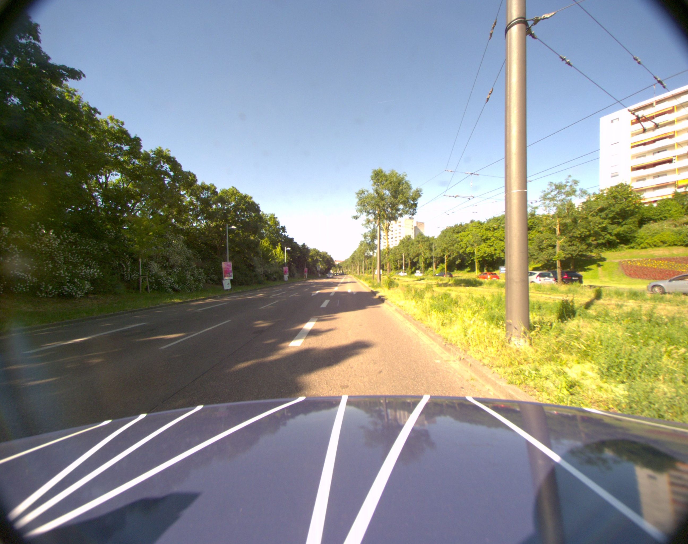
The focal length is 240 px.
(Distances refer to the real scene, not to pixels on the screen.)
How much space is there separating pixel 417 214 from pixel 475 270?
149 ft

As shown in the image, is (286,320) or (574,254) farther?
(574,254)

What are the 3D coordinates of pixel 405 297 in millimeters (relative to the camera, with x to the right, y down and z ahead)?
(2909, 1119, 11688)

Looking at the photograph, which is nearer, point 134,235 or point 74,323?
point 74,323

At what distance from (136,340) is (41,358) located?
1644mm

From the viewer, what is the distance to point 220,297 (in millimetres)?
19153

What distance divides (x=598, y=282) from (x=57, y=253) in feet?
151

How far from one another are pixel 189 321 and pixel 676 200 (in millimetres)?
62022

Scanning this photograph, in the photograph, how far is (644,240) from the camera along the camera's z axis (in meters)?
32.5

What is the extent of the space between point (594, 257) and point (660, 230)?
7164mm

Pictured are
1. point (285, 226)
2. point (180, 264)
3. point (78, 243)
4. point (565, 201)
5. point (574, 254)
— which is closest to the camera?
point (78, 243)

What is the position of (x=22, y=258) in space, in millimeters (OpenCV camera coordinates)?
(-15257, -743, 11419)

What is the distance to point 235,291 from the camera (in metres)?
22.9

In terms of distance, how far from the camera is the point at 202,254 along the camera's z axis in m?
25.4

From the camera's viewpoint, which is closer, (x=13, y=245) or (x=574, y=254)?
(x=13, y=245)

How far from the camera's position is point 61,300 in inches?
473

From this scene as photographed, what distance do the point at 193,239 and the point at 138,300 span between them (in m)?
11.6

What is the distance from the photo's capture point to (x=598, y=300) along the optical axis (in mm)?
11835

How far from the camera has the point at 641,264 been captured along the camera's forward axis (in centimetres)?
2928

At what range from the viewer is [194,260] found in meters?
24.3

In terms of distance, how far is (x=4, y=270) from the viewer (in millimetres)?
10498

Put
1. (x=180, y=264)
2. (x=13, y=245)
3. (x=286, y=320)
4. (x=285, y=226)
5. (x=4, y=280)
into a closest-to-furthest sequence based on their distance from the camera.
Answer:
(x=286, y=320), (x=4, y=280), (x=13, y=245), (x=180, y=264), (x=285, y=226)

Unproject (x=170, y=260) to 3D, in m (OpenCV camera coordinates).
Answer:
(-14.47, -1.16, 20.04)
